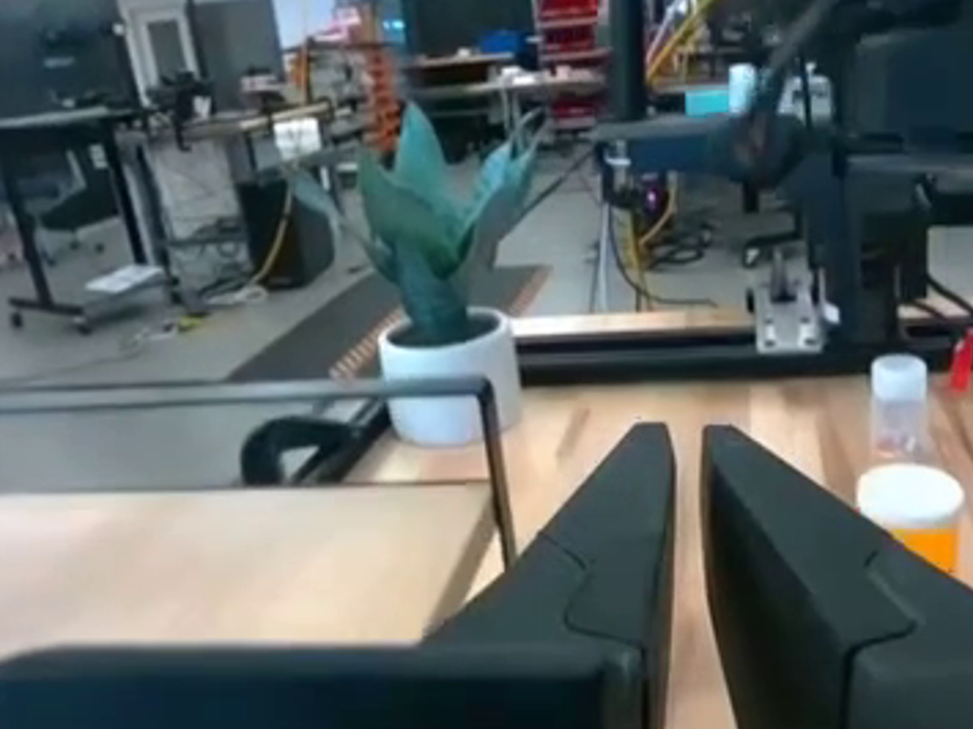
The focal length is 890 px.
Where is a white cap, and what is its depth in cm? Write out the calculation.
Location: (905, 494)
Edges: (856, 496), (963, 496)
Apparent span = 963 - 856 = 107 px
Physical span ≈ 4.4 cm
Depth = focal length · physical span / apparent span = 890 · 4.4 / 107 = 36.6 cm
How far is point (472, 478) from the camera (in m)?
0.578
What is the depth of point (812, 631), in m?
0.064
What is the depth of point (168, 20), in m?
4.706
